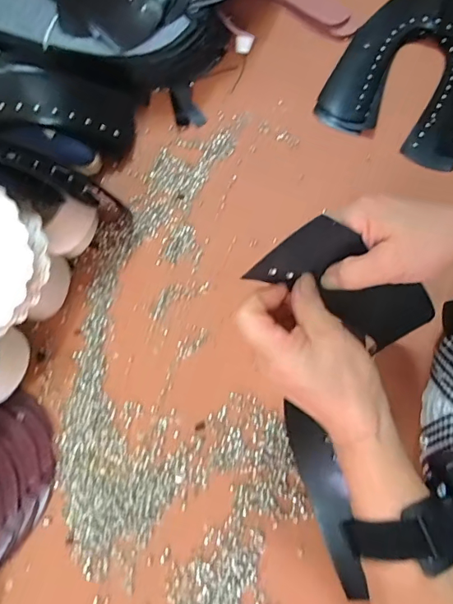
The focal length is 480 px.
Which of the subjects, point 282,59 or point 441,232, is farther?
point 282,59

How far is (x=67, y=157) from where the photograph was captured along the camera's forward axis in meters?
0.556

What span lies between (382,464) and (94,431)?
305 millimetres

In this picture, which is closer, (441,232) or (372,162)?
(441,232)

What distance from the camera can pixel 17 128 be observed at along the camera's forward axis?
52.7 centimetres

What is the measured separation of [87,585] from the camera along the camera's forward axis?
1.552 ft

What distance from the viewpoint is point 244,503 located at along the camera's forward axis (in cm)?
47.3

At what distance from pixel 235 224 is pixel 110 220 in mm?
144

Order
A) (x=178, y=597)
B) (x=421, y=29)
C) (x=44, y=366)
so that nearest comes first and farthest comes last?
1. (x=178, y=597)
2. (x=44, y=366)
3. (x=421, y=29)

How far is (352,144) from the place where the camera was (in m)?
0.560

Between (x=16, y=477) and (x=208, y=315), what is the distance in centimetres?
22.9

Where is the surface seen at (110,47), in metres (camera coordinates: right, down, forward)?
(-0.129, -0.286, 0.519)

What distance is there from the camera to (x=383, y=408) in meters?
0.304

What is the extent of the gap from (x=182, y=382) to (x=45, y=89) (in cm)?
34.4

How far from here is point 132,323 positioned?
1.734 feet

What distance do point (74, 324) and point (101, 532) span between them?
199 mm

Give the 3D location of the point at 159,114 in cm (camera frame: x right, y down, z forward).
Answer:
(-8.4, -23.9, 59.2)

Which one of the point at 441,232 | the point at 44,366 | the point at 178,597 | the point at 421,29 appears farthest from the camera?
the point at 421,29

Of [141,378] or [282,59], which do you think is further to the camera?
[282,59]

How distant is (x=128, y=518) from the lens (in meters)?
0.481

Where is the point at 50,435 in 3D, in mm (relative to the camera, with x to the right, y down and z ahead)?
(-167, 126, 506)

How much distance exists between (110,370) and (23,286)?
0.459ft

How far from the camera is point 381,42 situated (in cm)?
58.1
